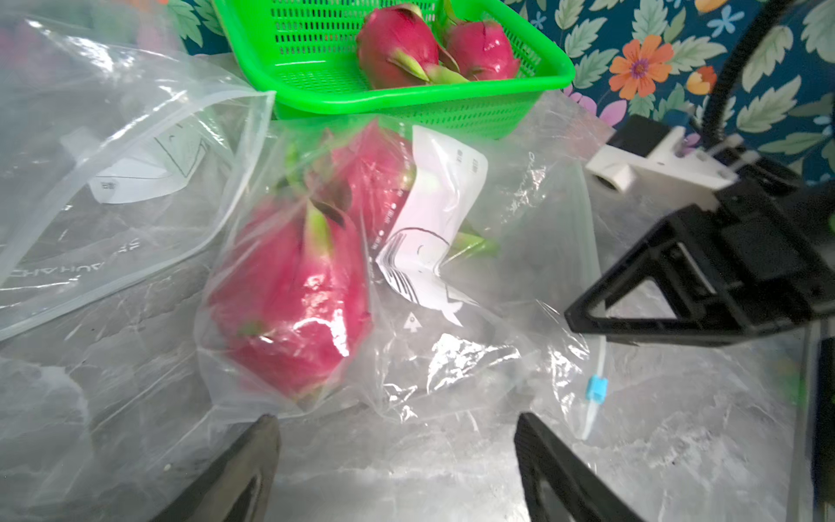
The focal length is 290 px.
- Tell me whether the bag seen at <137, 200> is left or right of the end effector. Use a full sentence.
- To center on the bag seen at <137, 200>, the arm must translate left.
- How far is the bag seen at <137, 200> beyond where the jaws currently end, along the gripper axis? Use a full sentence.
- Along where the gripper points, the separation between its tips and the bag seen at <137, 200> is 18.2 centimetres.
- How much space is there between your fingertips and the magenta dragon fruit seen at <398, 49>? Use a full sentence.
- The distance from the fingertips to the magenta dragon fruit seen at <398, 49> is 36.5 centimetres.
